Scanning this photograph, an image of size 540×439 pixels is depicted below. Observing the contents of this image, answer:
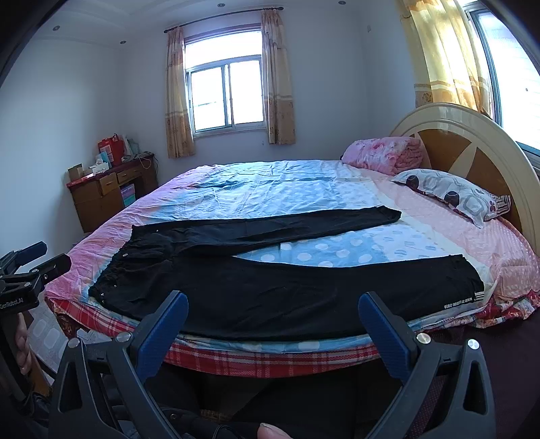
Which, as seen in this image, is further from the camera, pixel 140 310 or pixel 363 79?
pixel 363 79

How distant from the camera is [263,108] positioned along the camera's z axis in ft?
7.097

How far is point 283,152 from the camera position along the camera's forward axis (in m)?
2.392

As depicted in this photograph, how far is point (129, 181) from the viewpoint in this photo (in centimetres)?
198.5

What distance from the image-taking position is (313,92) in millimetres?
2042

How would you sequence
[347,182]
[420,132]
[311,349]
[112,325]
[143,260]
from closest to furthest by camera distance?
[311,349] → [112,325] → [143,260] → [347,182] → [420,132]

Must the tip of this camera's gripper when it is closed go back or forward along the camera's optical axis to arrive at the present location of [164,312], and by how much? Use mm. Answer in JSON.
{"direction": "back", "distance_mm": 43}

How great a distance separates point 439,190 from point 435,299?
2.282ft

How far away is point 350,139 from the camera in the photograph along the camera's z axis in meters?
2.270

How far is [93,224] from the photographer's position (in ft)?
5.268

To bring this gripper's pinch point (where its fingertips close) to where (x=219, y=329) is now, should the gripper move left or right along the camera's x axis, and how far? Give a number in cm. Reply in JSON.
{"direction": "left", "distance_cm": 8.8}

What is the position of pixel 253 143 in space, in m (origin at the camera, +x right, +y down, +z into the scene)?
(-0.220, -1.074, 2.365)

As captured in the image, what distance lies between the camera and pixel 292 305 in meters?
0.339

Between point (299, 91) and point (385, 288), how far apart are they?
8.142ft

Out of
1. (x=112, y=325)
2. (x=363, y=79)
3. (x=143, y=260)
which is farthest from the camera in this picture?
(x=363, y=79)

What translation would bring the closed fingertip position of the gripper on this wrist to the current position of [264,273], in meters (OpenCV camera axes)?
(-0.015, 0.048, 0.288)

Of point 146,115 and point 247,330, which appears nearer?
point 247,330

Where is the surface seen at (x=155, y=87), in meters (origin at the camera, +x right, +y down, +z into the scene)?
(-1.564, -1.941, 1.964)

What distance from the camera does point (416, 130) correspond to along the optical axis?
1.144 m

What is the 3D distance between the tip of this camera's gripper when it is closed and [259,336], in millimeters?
201

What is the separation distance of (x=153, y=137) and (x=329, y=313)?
116.79 inches

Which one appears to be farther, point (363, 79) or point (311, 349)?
point (363, 79)

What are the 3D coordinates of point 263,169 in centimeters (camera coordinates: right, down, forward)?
(-6.0, -43.5, 139.2)

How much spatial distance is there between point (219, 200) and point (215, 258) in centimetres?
43.0

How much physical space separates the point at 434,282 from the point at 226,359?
0.383 metres

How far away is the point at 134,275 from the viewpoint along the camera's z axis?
422mm

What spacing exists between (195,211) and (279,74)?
81.86 inches
